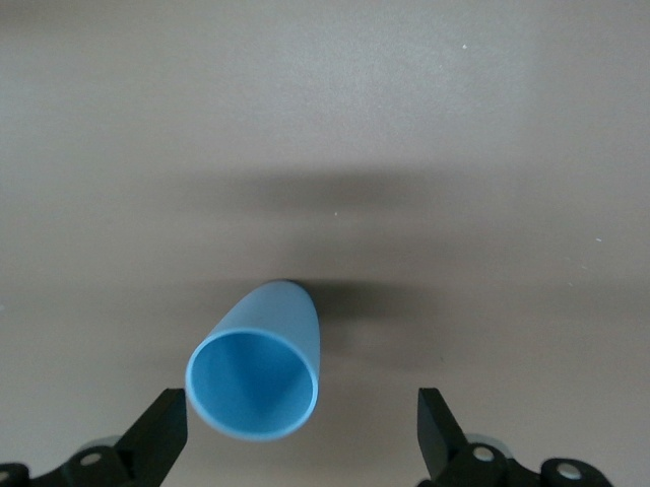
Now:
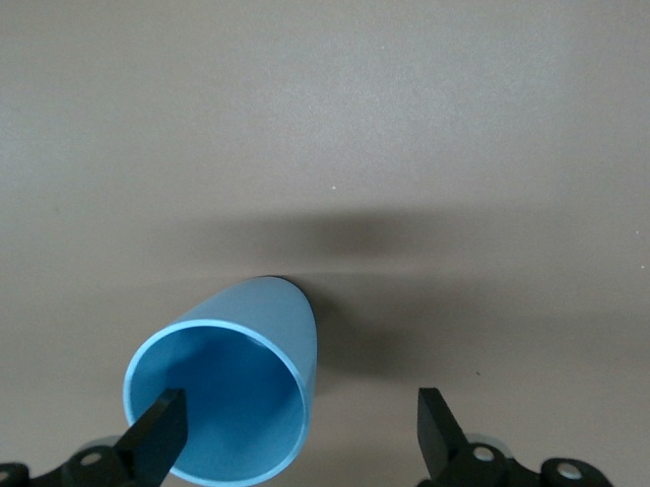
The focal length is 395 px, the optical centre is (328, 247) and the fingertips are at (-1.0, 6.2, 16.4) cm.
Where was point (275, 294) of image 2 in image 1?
[287, 298]
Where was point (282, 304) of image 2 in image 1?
[293, 308]
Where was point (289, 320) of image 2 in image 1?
[301, 318]
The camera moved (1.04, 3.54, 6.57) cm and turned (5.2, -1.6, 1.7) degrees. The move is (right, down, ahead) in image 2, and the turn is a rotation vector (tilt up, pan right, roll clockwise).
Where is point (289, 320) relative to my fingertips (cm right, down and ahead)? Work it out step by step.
Match in image 1: (301, 318)
Lens distortion: small
Without the rotation = (301, 318) rotated by (-5.2, 1.6, -1.7) degrees = (314, 356)
Shift in y = 356 - 320 = 36 px
Pixels from centre = 356 - 247 = 109 px
Depth = (focal length * move down - pixels from centre * move ahead) / shift = (395 * 3.54 - 109 * 6.57) / 36 = (1398.3 - 716.13) / 36 = 682.17 / 36 = 18.9 cm
Right of the camera = (x - centre x) * depth / focal length = (289 - 328) * 18.9 / 395 = -1.9 cm
Down from the camera = (y - centre y) * depth / focal length = (320 - 247) * 18.9 / 395 = 3.5 cm
From the fingertips = (right, down, depth) - fingertips = (-1.9, 3.5, 18.9) - (-1.0, 6.2, 16.4) = (-0.9, -2.7, 2.5) cm
Between the fingers? no
